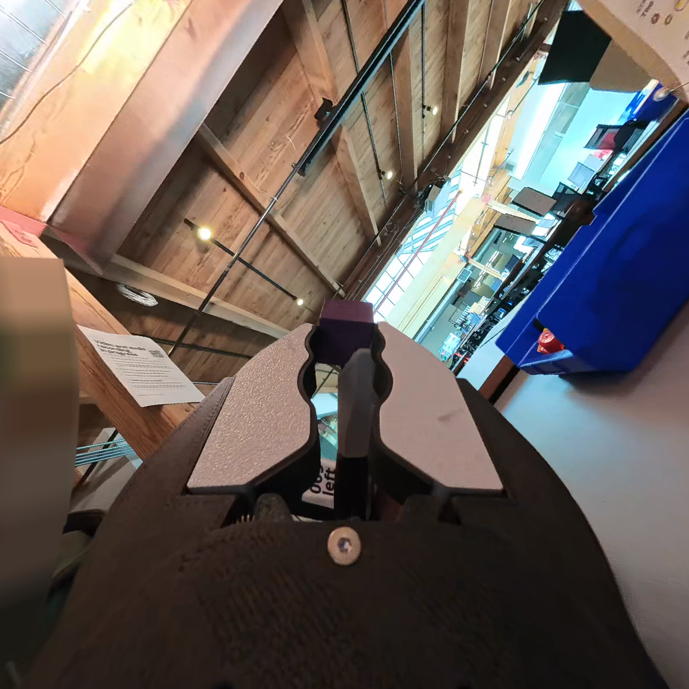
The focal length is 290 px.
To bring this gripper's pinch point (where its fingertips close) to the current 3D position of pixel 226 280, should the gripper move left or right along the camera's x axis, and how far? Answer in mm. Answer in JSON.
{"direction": "left", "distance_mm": 1440}

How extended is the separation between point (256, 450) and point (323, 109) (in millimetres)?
3694

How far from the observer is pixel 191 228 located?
278.6 centimetres

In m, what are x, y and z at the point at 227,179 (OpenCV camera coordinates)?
(-1.132, -1.602, 2.802)

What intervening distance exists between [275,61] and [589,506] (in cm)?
354.2

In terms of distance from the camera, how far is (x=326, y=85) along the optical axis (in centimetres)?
277.4

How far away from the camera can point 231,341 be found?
13.995ft

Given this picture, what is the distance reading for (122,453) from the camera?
3020mm

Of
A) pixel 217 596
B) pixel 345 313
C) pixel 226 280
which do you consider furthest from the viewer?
pixel 226 280

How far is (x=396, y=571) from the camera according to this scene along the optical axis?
4.7cm

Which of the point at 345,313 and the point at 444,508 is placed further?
the point at 345,313

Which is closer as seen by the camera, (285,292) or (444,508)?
(444,508)

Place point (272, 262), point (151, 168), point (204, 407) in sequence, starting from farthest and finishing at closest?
point (272, 262), point (151, 168), point (204, 407)

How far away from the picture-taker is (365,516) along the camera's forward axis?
162mm

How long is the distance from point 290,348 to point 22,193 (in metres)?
2.144

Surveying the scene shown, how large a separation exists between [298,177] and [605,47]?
9.341 feet

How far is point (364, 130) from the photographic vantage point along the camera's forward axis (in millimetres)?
3926

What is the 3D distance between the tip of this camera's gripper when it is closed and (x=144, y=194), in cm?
171.0

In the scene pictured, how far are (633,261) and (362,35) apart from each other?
13.851 ft

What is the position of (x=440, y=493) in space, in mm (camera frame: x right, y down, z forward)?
(21, 33, 63)

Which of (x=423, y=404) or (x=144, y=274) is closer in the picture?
(x=423, y=404)

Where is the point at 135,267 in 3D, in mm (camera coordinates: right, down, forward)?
(-1743, -643, 2415)

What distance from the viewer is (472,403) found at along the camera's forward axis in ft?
0.278

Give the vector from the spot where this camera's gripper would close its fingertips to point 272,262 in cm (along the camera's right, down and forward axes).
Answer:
(-99.9, -112.5, 385.0)

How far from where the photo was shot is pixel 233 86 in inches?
93.05

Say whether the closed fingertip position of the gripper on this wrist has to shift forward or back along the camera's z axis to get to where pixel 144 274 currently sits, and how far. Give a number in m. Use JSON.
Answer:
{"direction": "forward", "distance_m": 2.279}

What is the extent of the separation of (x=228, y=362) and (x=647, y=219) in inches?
186.80
